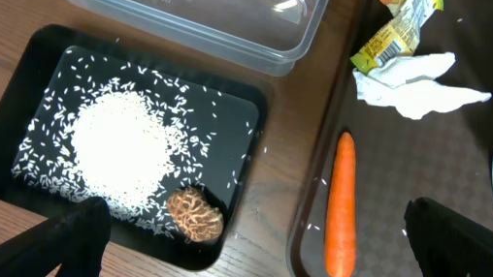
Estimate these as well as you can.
claw alignment to the black tray at pixel (194, 257): left: 2.6 in, then down: 8.3 in
the white tissue L/R of the jaws: right
the orange carrot side relative to gripper (left/right): right
remaining fingertip advance to the black tray at pixel (194, 257): 5.8 in
end effector advance needed to reach the orange carrot: 6.6 in
